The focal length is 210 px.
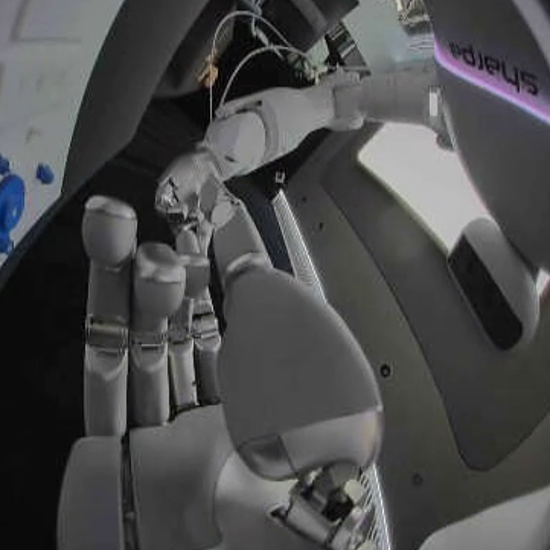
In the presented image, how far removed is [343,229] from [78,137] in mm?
2065

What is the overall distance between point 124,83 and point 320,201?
227.5cm

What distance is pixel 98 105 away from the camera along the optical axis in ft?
0.71

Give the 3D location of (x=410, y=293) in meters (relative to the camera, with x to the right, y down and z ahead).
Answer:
(1.010, 0.098, 1.365)

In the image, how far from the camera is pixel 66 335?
38.5cm

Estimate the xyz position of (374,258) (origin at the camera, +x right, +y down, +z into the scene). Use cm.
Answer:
(85.0, -11.6, 167.1)

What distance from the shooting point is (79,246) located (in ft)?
1.74

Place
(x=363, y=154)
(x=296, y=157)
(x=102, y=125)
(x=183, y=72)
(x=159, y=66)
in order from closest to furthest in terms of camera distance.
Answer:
(x=102, y=125) < (x=159, y=66) < (x=183, y=72) < (x=363, y=154) < (x=296, y=157)

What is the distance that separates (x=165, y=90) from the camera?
990mm

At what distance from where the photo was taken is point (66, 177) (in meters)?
0.22

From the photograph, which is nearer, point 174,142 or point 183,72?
point 183,72

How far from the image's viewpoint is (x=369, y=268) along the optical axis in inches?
66.23

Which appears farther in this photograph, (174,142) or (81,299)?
(174,142)

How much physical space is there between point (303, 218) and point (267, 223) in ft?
1.48

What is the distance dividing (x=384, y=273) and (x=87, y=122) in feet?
5.95

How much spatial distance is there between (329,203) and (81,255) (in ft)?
7.33

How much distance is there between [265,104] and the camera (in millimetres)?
283

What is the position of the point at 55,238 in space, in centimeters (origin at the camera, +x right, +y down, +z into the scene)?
(-76.9, -11.7, 44.5)

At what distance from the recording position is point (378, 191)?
1787mm

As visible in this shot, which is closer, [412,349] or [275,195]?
[412,349]

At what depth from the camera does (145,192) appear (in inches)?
38.92

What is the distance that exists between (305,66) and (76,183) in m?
2.01

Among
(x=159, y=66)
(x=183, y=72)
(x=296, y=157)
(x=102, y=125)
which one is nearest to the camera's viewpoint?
(x=102, y=125)
